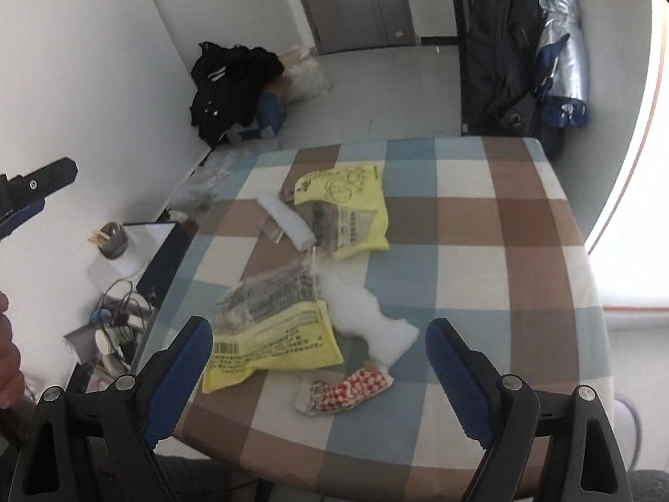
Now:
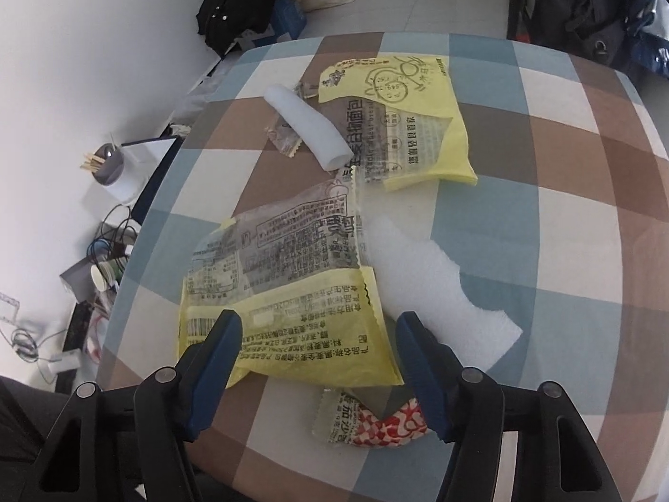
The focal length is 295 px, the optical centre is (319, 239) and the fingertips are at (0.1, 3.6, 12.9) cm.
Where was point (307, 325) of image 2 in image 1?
[288, 335]
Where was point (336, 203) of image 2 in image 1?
[304, 268]
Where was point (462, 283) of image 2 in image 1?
[384, 309]
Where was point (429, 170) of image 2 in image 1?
[361, 245]
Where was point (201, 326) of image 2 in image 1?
[221, 347]
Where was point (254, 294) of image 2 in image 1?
[256, 324]
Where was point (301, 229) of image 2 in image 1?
[284, 284]
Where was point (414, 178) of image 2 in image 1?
[352, 251]
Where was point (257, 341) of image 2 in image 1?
[260, 350]
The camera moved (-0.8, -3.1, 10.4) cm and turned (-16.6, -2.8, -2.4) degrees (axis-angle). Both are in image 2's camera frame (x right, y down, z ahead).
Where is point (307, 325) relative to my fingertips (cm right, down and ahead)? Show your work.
In image 1: (288, 335)
Lens distortion: small
Corrected for the turn = (288, 335) rotated by (16.6, 2.8, 2.4) degrees = (302, 245)
Disparity in y = 245 − 325 = -80 px
Pixels from centre = 245 − 239 = 6 px
Depth = (focal length × move down − pixels from centre × move ahead) ÷ disparity = (295 × (-3.1) − 6 × 10.4) ÷ (-80) = (-914.5 − 62.4) ÷ (-80) = -976.9 ÷ (-80) = 12.2 cm
Right of the camera = (x − centre x) × depth ÷ focal length = (307 − 319) × 12.2 ÷ 295 = -0.5 cm
Down from the camera = (y − centre y) × depth ÷ focal length = (325 − 239) × 12.2 ÷ 295 = 3.6 cm
From the fingertips = (right, down, depth) − fingertips = (-0.5, 3.6, 12.2) − (0.1, 3.6, 12.9) = (-0.6, 0.0, -0.7) cm
Between the fingers? yes
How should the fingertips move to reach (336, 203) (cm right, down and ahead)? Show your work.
In image 1: (304, 268)
Lens distortion: small
Corrected for the turn = (304, 268) rotated by (16.6, 2.8, 2.4) degrees = (319, 181)
Disparity in y = 181 − 203 = -22 px
Pixels from centre = 181 − 239 = -58 px
Depth = (focal length × move down − pixels from centre × move ahead) ÷ disparity = (295 × (-3.1) − (-58) × 10.4) ÷ (-22) = (-914.5 − (-603.2)) ÷ (-22) = -311.3 ÷ (-22) = 14.2 cm
Right of the camera = (x − centre x) × depth ÷ focal length = (336 − 319) × 14.2 ÷ 295 = 0.8 cm
Down from the camera = (y − centre y) × depth ÷ focal length = (203 − 239) × 14.2 ÷ 295 = -1.7 cm
From the fingertips = (right, down, depth) − fingertips = (0.8, -1.7, 14.2) − (0.1, 3.6, 12.9) = (0.7, -5.3, 1.3) cm
Between the fingers? no
